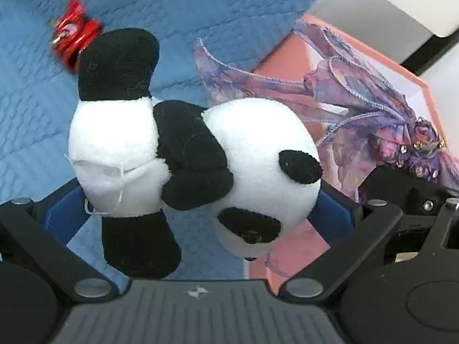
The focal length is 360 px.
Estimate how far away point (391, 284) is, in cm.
6.1
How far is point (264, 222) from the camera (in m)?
0.123
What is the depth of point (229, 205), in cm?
12.4
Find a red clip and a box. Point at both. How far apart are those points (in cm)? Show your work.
Red clip: pixel (73, 34), depth ≈ 37.8 cm
Box: pixel (291, 65), depth ≈ 40.4 cm
Offset in the image plane ≈ 25.1 cm
Depth offset = 40.4 - 37.8 = 2.6 cm
Straight-line distance = √(offset in the image plane² + depth offset²) = √(25.1² + 2.6²) = 25.2 cm
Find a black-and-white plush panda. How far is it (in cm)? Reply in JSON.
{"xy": [195, 160], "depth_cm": 11.6}
